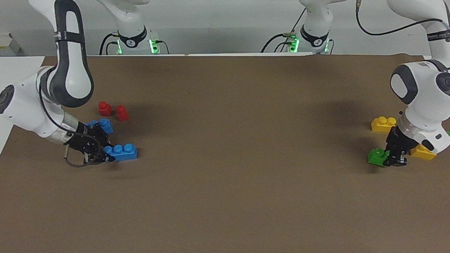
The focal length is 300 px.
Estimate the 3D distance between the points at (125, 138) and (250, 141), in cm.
42.5
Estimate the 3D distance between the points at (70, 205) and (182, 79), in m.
0.577
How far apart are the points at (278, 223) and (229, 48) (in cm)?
141.5
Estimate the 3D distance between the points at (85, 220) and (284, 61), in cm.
91.6
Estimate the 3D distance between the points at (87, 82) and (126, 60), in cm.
52.8
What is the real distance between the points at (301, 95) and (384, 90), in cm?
32.5
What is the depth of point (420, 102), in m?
0.732
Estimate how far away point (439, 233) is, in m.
0.846
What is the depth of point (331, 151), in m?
0.991
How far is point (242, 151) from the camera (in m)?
0.989
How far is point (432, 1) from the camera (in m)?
0.738
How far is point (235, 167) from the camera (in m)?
0.953
